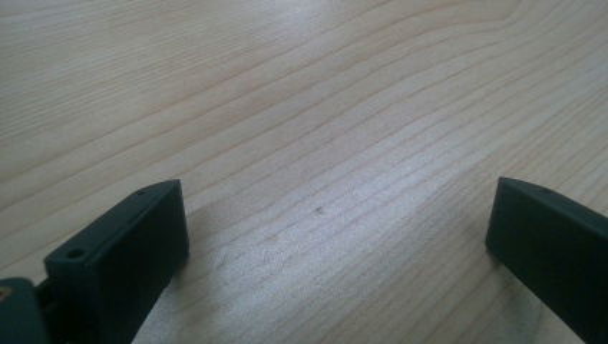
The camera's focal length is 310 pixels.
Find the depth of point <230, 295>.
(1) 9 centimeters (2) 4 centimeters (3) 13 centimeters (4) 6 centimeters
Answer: 1
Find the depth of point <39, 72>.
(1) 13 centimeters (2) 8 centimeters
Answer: 1
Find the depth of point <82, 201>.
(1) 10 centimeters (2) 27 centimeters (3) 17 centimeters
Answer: 1
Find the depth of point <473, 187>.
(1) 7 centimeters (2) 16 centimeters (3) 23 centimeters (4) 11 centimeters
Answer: 4
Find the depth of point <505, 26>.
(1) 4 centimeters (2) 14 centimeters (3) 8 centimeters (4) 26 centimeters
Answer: 2
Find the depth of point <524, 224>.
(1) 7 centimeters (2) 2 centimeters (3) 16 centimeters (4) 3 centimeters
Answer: 1
